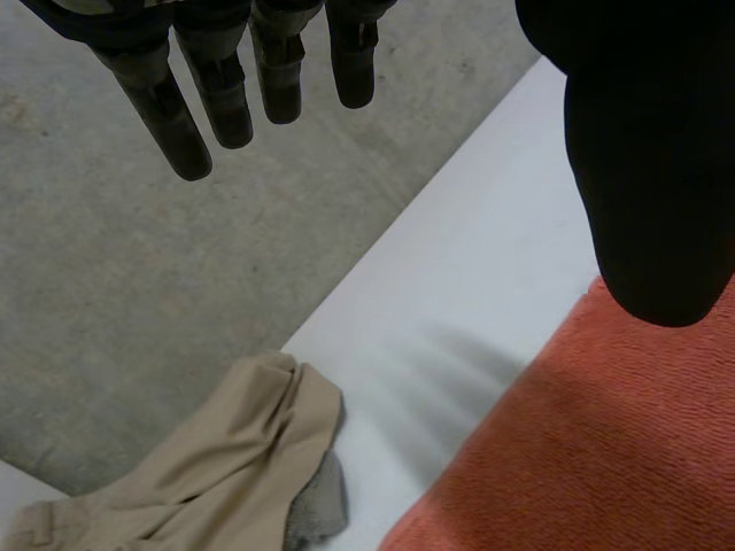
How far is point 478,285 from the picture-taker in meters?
0.361

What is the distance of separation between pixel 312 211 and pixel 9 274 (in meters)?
0.359

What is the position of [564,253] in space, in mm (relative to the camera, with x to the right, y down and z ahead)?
(134, -18, 309)

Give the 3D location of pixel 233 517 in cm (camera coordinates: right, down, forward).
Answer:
(-8.6, 15.2, 28.7)

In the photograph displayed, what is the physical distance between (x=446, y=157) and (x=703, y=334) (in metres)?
0.510

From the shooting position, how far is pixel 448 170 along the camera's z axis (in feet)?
2.066

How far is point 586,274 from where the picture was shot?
0.280 metres

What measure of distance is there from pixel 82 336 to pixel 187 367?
0.128 m

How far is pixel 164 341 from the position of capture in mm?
573

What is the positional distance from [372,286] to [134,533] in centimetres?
32.7

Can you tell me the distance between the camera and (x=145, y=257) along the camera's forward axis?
55.1cm

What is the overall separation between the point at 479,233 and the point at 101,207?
433 millimetres

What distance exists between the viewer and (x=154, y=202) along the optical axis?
0.545 m

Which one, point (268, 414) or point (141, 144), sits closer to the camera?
point (268, 414)

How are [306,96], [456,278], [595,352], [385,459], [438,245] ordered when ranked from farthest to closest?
[306,96]
[438,245]
[456,278]
[385,459]
[595,352]

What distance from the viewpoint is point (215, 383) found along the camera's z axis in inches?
23.72

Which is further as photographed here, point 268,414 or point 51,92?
point 51,92

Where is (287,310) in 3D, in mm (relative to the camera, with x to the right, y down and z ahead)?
(-111, 43, 621)

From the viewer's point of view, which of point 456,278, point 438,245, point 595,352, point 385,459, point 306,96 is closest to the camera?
point 595,352

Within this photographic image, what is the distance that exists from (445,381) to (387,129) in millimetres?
428

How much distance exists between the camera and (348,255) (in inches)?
25.10

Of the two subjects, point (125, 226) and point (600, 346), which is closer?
point (600, 346)

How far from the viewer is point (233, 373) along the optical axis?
1.150 feet
